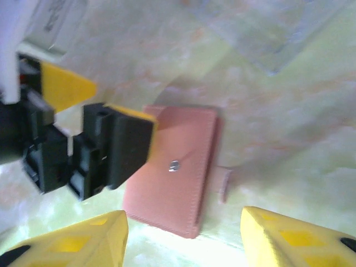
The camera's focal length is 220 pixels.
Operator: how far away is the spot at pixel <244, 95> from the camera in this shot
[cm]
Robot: 18.1 centimetres
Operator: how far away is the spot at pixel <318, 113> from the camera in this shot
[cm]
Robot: 15.6 centimetres
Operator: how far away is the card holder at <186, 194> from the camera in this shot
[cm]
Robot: 18.0 centimetres
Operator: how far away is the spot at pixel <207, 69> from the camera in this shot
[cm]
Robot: 19.9 centimetres
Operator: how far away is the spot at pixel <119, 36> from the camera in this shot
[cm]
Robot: 25.2 centimetres
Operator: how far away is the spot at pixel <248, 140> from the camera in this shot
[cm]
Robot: 17.5 centimetres
